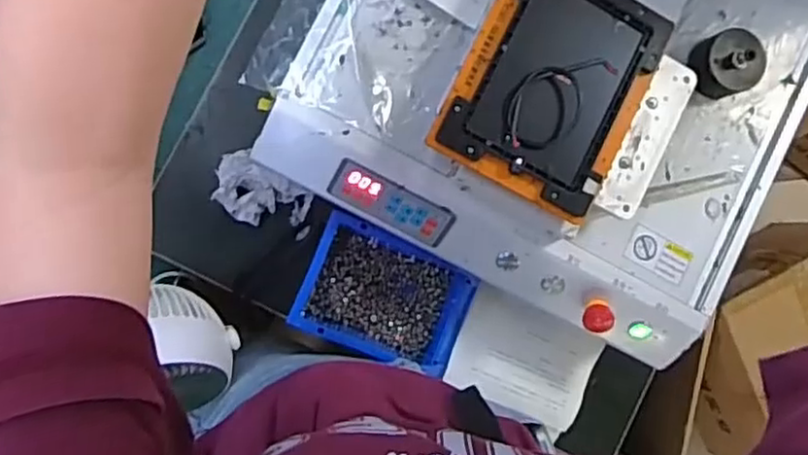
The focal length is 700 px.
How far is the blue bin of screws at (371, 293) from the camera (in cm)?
72.6
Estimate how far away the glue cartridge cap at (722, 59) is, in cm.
65.1
